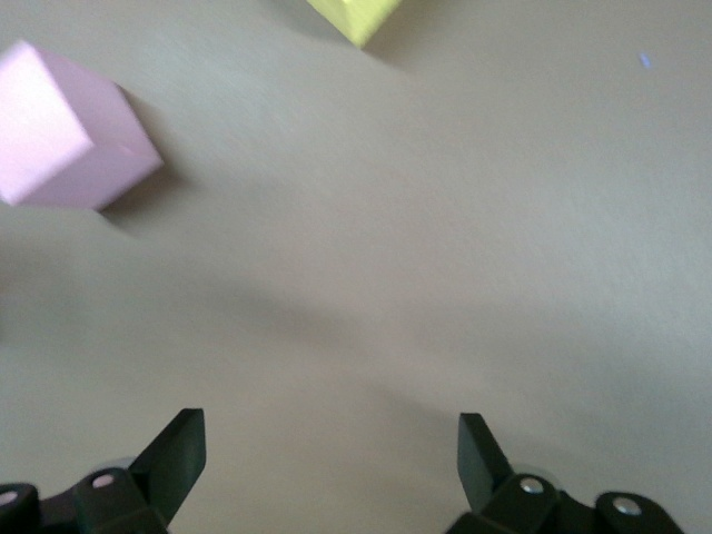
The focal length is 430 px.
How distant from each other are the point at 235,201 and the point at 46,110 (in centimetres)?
10.6

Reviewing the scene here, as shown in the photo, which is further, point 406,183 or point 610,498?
point 406,183

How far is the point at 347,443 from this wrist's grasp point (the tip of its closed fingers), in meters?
0.136

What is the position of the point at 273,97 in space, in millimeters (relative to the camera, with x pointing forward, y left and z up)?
(265, 53, 108)

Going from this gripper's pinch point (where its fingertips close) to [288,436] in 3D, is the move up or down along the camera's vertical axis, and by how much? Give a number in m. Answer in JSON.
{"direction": "down", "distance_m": 0.050}

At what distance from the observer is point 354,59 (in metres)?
0.257

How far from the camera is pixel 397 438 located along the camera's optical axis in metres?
0.285

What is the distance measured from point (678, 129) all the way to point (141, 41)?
1.070 ft

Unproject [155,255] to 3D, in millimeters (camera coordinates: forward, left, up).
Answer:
(286, 136, 11)

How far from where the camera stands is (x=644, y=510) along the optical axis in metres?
0.094

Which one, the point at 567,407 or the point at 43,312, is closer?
the point at 567,407

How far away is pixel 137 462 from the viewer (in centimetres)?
11.7

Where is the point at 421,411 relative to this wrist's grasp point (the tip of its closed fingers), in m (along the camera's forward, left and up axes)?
(0.116, -0.050, -0.029)

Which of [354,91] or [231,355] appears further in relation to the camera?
[231,355]

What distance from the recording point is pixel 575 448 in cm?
27.3

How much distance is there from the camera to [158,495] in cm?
11.7

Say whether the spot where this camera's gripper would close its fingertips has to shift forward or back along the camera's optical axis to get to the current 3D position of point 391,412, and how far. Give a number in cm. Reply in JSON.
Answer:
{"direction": "forward", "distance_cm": 11.9}

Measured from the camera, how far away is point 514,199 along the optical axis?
0.258 m

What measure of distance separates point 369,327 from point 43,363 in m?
0.236

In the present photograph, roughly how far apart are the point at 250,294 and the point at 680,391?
0.275 m

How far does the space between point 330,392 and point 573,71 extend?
0.244 m

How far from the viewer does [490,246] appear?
263 millimetres

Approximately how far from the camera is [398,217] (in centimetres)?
26.6

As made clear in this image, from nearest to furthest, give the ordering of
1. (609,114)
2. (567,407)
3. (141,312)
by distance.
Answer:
(609,114) → (567,407) → (141,312)

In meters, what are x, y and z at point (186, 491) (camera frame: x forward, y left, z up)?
(0.135, 0.055, -0.069)

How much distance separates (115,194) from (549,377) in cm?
30.4

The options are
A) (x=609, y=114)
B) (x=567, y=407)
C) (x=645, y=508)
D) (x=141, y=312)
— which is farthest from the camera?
(x=141, y=312)
